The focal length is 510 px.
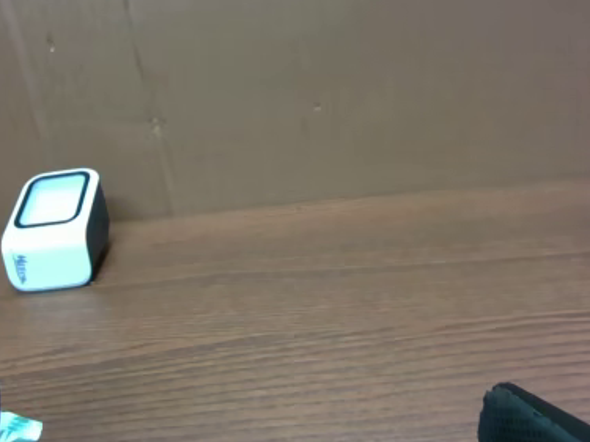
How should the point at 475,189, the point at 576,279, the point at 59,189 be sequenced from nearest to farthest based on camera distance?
1. the point at 576,279
2. the point at 59,189
3. the point at 475,189

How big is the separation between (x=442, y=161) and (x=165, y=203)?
1.118 feet

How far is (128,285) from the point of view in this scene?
499 millimetres

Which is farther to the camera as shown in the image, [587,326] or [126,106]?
[126,106]

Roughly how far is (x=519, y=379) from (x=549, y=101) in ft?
1.198

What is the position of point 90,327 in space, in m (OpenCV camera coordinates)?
(-0.182, 0.095, 0.437)

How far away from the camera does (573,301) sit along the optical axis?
0.416m

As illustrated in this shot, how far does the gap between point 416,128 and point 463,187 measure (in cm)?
9.6

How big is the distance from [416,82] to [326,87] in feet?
0.322

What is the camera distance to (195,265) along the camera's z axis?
52.4 cm

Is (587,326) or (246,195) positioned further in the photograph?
(246,195)

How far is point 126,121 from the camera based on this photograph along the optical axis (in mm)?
594

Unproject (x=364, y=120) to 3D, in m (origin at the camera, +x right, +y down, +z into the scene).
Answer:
(0.077, -0.116, 0.597)

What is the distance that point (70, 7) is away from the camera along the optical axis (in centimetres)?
53.7

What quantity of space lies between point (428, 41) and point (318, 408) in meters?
0.407

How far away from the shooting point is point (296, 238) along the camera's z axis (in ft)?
1.819

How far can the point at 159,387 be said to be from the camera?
36.3 cm

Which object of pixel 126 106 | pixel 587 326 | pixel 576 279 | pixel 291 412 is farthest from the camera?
pixel 126 106

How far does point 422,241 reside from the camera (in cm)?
52.5

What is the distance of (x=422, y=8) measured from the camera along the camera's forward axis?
1.799 feet

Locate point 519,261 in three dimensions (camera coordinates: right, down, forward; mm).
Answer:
(197, 36, 474)

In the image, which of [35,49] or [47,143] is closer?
[35,49]

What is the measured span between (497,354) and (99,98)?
488 mm
